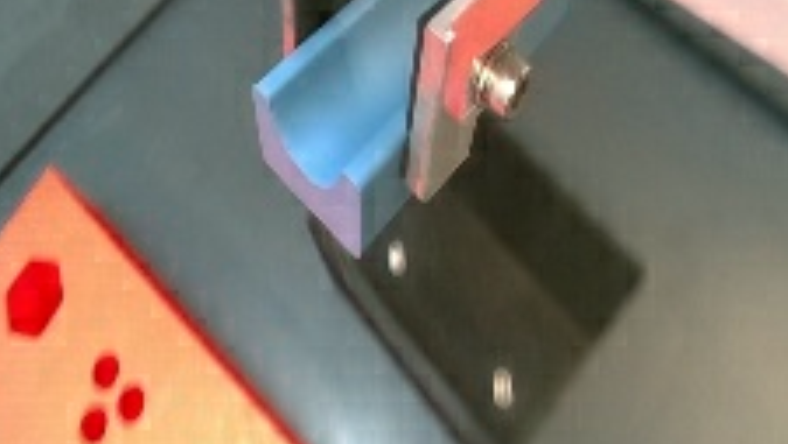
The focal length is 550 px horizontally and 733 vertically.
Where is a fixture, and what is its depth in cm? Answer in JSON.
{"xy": [492, 319], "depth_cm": 29.1}
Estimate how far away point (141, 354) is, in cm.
27.3
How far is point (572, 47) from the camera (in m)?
0.338
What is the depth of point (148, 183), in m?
0.361
